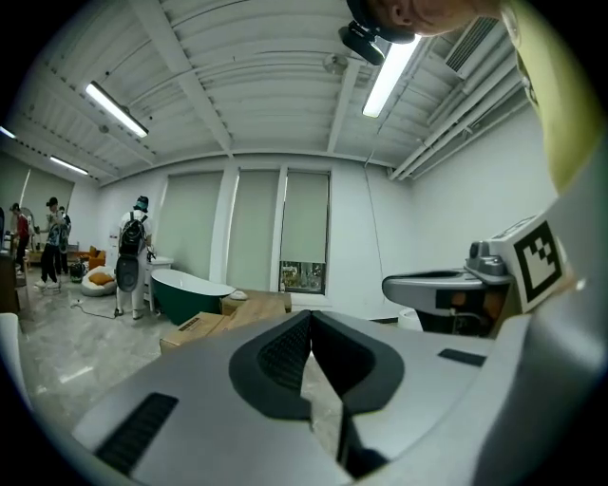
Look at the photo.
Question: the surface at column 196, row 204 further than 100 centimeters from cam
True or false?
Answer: True

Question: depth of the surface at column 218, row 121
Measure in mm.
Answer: 1469 millimeters

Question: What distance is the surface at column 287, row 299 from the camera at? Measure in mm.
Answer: 1570 millimeters

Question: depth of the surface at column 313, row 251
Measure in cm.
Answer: 225.3 centimeters

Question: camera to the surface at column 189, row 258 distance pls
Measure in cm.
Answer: 207.9 centimeters

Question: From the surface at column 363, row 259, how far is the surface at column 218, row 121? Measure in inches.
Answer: 115.7 inches

